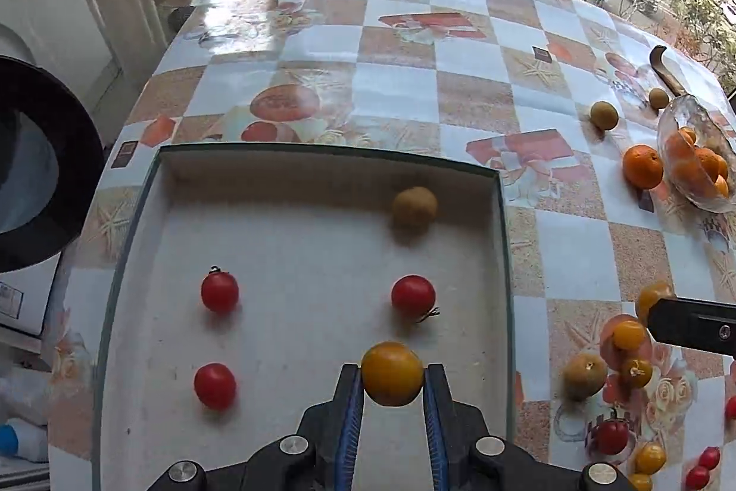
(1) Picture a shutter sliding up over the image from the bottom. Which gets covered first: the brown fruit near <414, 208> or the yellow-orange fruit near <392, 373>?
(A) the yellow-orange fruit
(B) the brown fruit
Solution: (A)
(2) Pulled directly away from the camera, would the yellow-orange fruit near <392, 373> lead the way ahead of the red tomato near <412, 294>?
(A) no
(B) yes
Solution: (A)
